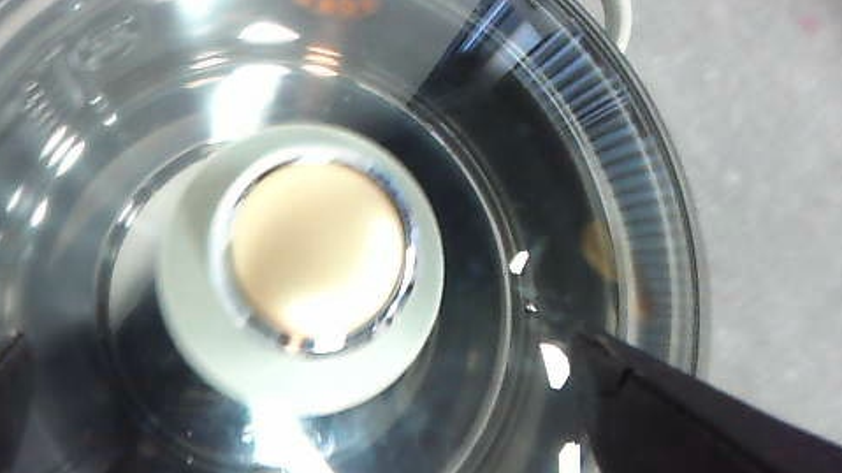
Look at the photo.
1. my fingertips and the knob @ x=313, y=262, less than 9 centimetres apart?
yes
